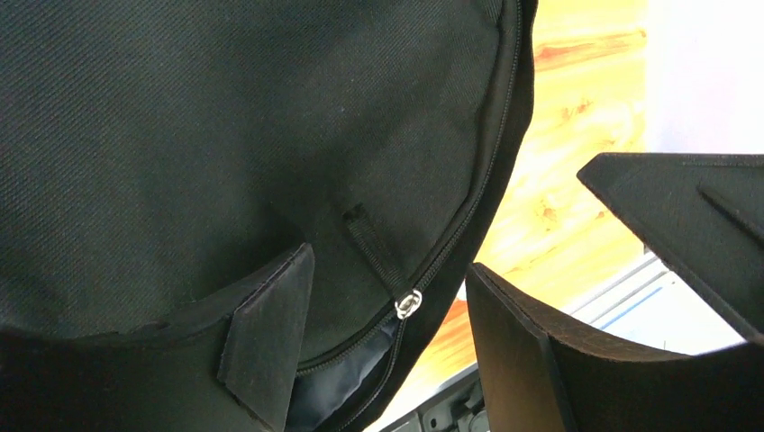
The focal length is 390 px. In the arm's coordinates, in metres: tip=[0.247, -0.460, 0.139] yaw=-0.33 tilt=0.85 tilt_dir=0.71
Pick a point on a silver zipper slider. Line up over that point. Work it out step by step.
Silver zipper slider: at (408, 304)
Going straight down, the gripper lands at: (376, 262)
Gap right in the image ≈ 0.017 m
Gap up in the image ≈ -0.023 m
Image right, in the arm's axes = (cos(yaw), sin(yaw)) = (cos(-0.33), sin(-0.33)) = (0.946, -0.324)
Image up, in the arm's axes = (-sin(yaw), cos(yaw)) = (0.324, 0.946)
Move = gap right · image right + gap up · image up = 0.017 · (0.946, -0.324) + (-0.023) · (0.324, 0.946) = (0.009, -0.027) m
New position = tip + move = (0.247, -0.460) + (0.009, -0.027) = (0.256, -0.487) m
Distance to move = √(0.009² + (-0.027)²) = 0.028 m
Lined up before the move (within 0.02 m)? 0.028 ≥ 0.02, so no
